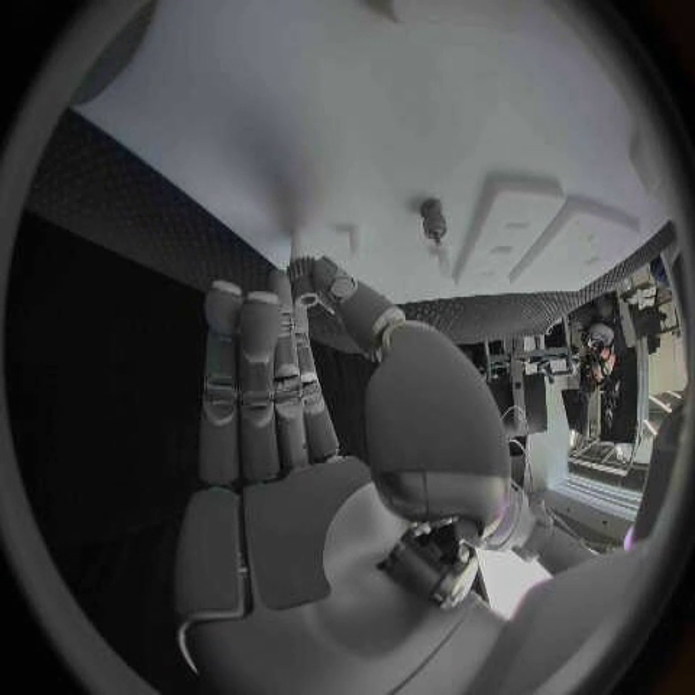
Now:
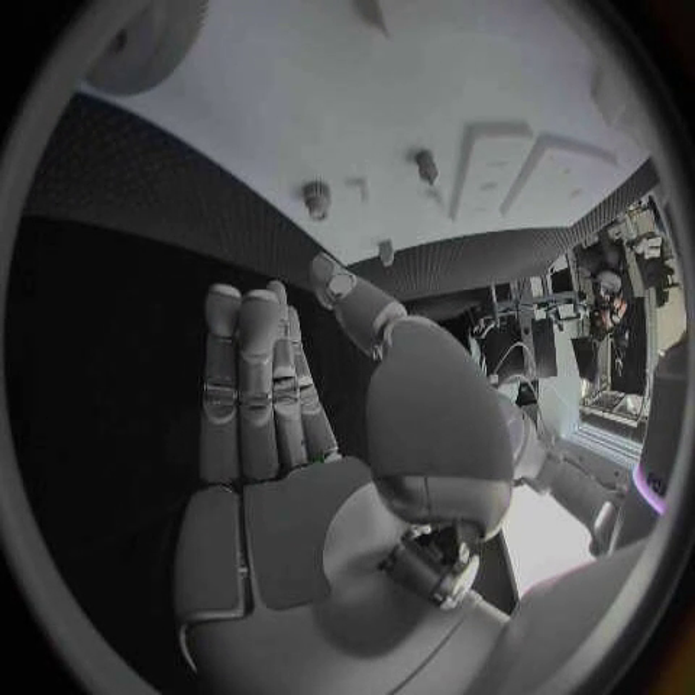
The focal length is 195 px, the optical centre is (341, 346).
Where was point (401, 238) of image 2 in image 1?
[396, 294]
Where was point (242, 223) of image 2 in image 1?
[217, 257]
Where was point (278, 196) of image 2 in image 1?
[255, 234]
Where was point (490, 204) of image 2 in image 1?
[499, 269]
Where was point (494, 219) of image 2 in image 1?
[500, 283]
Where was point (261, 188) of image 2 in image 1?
[234, 223]
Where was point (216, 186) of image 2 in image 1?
[184, 213]
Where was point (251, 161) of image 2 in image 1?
[220, 190]
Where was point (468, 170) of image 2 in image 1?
[482, 230]
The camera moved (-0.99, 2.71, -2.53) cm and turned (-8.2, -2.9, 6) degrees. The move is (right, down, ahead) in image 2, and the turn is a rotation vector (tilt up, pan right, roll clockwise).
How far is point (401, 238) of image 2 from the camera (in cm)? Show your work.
Match in image 1: (396, 294)
Lens distortion: too large to triangulate
Depth ≈ 24.3 cm
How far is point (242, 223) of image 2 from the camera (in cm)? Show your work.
Match in image 1: (217, 257)
Lens distortion: too large to triangulate
Depth ≈ 16.8 cm
